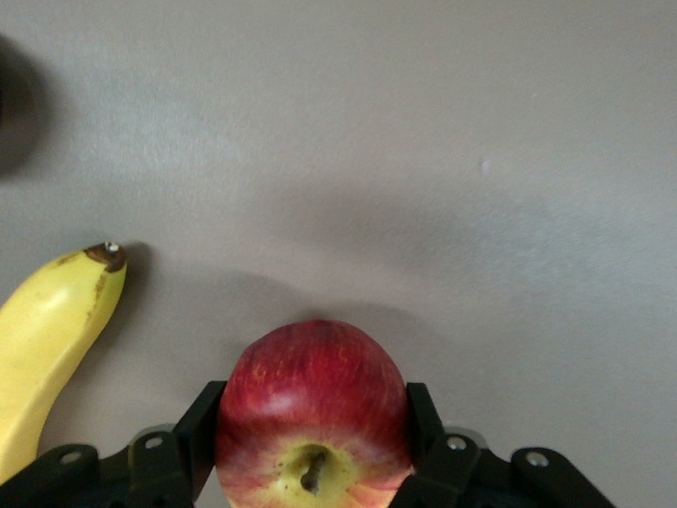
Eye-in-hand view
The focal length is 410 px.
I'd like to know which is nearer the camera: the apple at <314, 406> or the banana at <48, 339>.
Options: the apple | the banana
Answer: the apple
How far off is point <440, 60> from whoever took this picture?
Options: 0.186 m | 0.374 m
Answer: 0.186 m
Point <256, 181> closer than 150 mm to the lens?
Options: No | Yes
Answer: No
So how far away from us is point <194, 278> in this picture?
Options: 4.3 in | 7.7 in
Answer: 7.7 in
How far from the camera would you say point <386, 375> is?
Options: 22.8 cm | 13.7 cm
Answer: 13.7 cm
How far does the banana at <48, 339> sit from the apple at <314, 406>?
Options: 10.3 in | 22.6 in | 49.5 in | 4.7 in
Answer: 4.7 in
